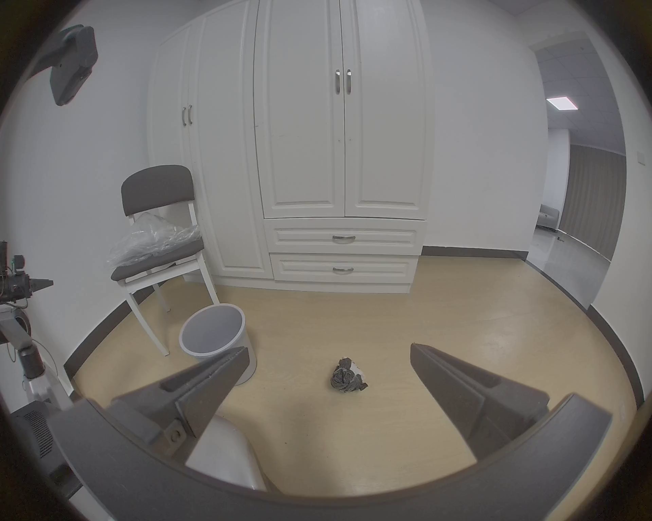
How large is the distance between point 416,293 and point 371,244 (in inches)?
17.59

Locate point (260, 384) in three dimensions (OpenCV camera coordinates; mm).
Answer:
(-236, 443, 531)

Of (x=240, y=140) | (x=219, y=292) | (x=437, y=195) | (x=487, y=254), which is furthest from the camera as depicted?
(x=487, y=254)

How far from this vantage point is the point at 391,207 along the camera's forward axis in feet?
2.490

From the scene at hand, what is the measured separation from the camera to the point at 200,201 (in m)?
0.818

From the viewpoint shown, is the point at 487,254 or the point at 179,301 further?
the point at 487,254

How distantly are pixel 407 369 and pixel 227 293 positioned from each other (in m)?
1.059

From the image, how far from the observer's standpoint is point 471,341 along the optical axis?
2.052ft

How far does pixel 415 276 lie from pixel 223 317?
3.794 feet

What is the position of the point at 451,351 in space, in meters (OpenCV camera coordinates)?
(0.537, 0.386, 0.601)

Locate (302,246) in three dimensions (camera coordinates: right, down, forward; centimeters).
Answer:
(-11.6, -7.3, 88.0)

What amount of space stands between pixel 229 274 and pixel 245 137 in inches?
30.91

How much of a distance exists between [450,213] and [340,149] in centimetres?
114.0

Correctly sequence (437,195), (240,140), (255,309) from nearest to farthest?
1. (240,140)
2. (255,309)
3. (437,195)

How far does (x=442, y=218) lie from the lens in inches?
50.44

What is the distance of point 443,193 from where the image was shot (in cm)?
119.1

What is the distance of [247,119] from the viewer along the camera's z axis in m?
0.619

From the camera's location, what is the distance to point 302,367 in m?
0.604

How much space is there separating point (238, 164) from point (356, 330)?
3.130 ft

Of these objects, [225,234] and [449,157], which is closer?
[225,234]

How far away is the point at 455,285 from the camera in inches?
39.93

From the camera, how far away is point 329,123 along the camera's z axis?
61.8 centimetres
